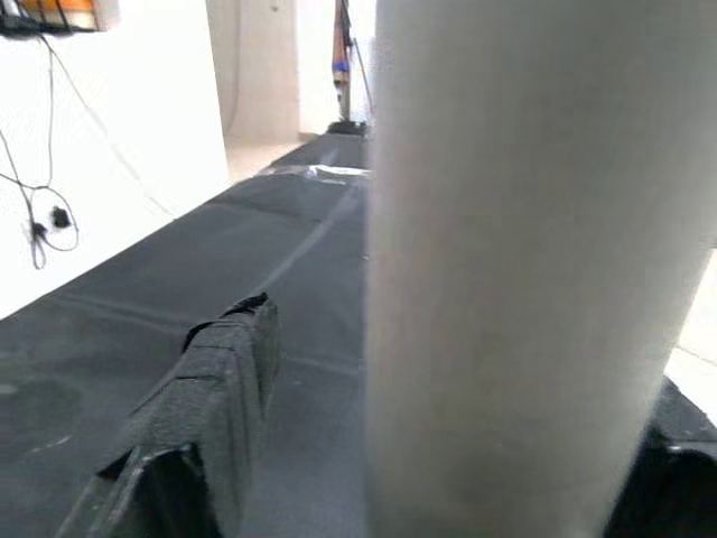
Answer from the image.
How far back from the lens is pixel x=252, y=336? Answer in centimetres.
8.2
Distance of pixel x=251, y=348 relative to pixel x=244, y=356? Answer in centimetres.
0.4
how far away is pixel x=622, y=76 from the camera in this shot
Answer in centimetres.
3.9
How far is pixel x=230, y=315 from where the picture was taken? Answer in centimetres.
9.2
